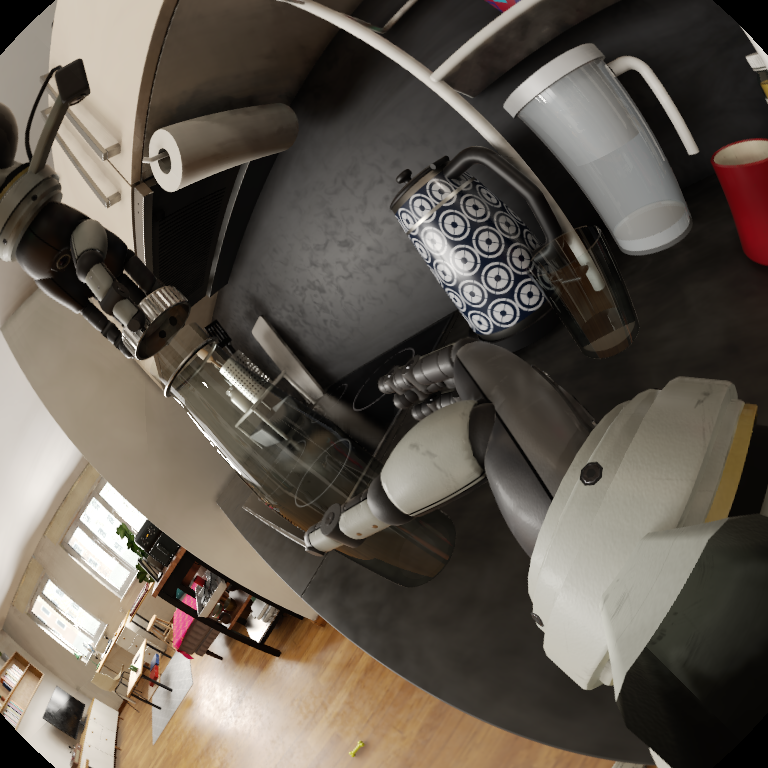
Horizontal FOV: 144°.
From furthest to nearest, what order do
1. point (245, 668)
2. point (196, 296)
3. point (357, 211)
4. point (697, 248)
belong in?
point (245, 668) → point (196, 296) → point (357, 211) → point (697, 248)

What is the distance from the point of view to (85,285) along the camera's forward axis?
5.23 inches

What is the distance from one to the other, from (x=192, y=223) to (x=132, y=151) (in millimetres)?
276

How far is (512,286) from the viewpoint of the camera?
0.30 meters

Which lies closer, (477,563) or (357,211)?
(477,563)

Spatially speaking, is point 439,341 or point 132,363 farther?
point 132,363

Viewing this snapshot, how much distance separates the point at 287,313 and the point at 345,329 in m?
0.22

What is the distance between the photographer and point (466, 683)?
0.358 feet

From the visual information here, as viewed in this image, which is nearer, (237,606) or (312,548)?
(312,548)

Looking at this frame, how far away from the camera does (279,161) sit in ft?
1.72

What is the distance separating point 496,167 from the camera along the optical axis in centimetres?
22.6

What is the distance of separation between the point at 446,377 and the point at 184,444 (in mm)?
1563

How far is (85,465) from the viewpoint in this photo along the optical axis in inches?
115.47

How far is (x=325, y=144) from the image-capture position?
0.46 metres

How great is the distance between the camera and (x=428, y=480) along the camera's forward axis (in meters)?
0.08

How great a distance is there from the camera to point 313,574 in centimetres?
30.3

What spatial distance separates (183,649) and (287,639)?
115.4 cm

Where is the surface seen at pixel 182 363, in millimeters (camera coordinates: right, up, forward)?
(-110, 11, 141)

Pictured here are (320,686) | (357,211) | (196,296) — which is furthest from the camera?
(320,686)

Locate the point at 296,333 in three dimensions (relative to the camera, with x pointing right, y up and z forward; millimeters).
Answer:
(-290, 167, 971)

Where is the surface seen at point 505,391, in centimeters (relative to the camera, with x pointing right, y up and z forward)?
(3.2, -0.2, 7.5)

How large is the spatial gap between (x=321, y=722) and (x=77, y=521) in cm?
486.4

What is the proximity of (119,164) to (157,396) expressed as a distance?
1.30 meters
